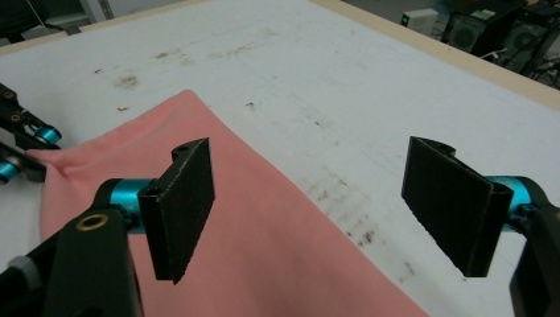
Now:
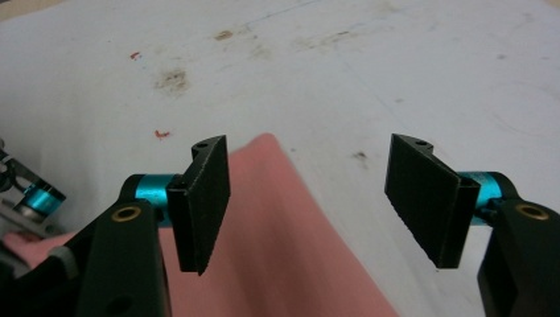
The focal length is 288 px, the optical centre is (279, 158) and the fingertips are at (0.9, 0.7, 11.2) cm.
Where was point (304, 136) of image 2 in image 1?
[216, 99]
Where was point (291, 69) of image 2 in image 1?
[207, 69]
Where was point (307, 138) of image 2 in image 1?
[218, 100]
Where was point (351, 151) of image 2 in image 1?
[245, 102]
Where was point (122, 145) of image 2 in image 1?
[94, 118]
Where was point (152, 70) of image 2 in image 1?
[111, 78]
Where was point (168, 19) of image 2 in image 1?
[120, 49]
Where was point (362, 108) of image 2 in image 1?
[252, 83]
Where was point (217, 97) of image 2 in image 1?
[159, 87]
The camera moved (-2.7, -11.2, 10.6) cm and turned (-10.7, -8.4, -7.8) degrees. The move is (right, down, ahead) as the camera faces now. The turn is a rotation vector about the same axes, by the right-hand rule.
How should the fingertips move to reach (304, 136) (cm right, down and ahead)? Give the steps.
In image 1: (216, 99)
Lens distortion: small
Without the rotation = (216, 99) rotated by (10.7, 8.4, 7.8) degrees = (269, 36)
Parallax in y = 36 - 136 = -100 px
Pixels from centre = 36 - 158 = -122 px
Depth = (focal length × move down - pixels from centre × move ahead) / parallax = (288 × (-11.2) - (-122) × 10.6) / (-100) = (-3225.6 - (-1293.2)) / (-100) = -1932.4 / (-100) = 19.3 cm
Right of the camera = (x - centre x) × depth / focal length = (304 - 279) × 19.3 / 288 = 1.7 cm
Down from the camera = (y - centre y) × depth / focal length = (136 - 158) × 19.3 / 288 = -1.5 cm
From the fingertips = (right, down, depth) - fingertips = (1.7, -1.5, 19.3) - (0.9, 0.7, 11.2) = (0.8, -2.2, 8.1) cm
Would closing now pinch that exact spot? no
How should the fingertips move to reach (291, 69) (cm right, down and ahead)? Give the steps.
In image 1: (207, 69)
Lens distortion: small
Without the rotation = (207, 69) rotated by (10.7, 8.4, 7.8) degrees = (264, 2)
Parallax in y = 2 - 69 = -67 px
Pixels from centre = 2 - 158 = -156 px
Depth = (focal length × move down - pixels from centre × move ahead) / parallax = (288 × (-11.2) - (-156) × 10.6) / (-67) = (-3225.6 - (-1653.6)) / (-67) = -1572 / (-67) = 23.5 cm
Right of the camera = (x - centre x) × depth / focal length = (291 - 279) × 23.5 / 288 = 1.0 cm
Down from the camera = (y - centre y) × depth / focal length = (69 - 158) × 23.5 / 288 = -7.3 cm
From the fingertips = (right, down, depth) - fingertips = (1.0, -7.3, 23.5) - (0.9, 0.7, 11.2) = (0.1, -8.0, 12.3) cm
Would closing now pinch that exact spot? no
